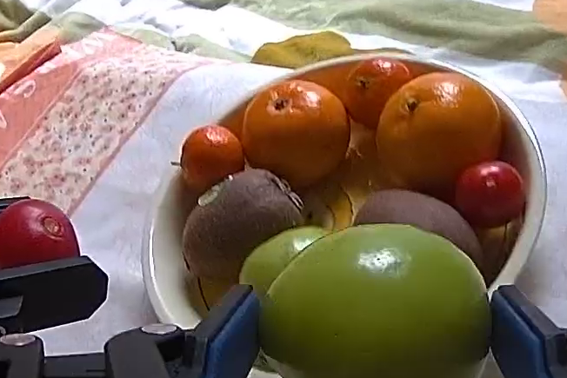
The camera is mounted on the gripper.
### After rotating the image 360 degrees, is the red apple at pixel (31, 233) on the left or right of the small red fruit at pixel (490, 191)?
a) right b) left
b

### On a slide of this picture viewed from its reverse side, which way from the small red fruit at pixel (490, 191) is the green apple at pixel (375, 346), left or right?
a) right b) left
a

### Suppose a coordinate system puts the green apple at pixel (375, 346) at a lower x than the red apple at pixel (31, 233). Toward which image side, right or left, does x increase?
a) left b) right
a

